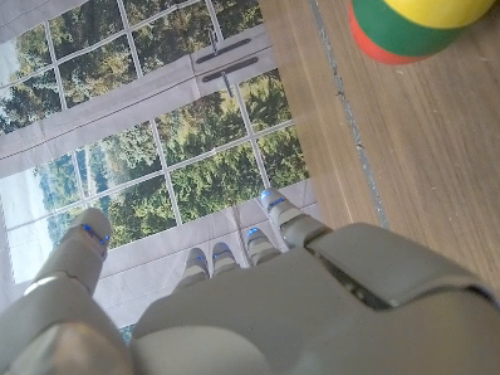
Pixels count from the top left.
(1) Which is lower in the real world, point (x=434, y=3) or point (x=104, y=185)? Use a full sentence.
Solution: The one that's lower is point (x=434, y=3).
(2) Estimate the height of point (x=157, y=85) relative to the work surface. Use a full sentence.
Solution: Relative to the work surface, the height of point (x=157, y=85) is 10.3in.
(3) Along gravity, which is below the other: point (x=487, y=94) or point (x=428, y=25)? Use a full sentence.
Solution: Of point (x=487, y=94) and point (x=428, y=25), point (x=487, y=94) is lower.
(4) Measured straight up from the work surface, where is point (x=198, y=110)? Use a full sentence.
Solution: Relative to the work surface, the height of point (x=198, y=110) is 7.3in.
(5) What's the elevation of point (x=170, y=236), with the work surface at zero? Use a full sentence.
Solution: Measured up from the work surface, point (x=170, y=236) is at 12.0in.
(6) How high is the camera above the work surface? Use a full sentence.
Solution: The camera is 5.2in above the work surface.
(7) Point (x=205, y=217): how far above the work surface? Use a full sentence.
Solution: Measured up from the work surface, point (x=205, y=217) is at 8.9in.
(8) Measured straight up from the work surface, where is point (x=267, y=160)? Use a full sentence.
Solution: Point (x=267, y=160) is 2.8in above the work surface.
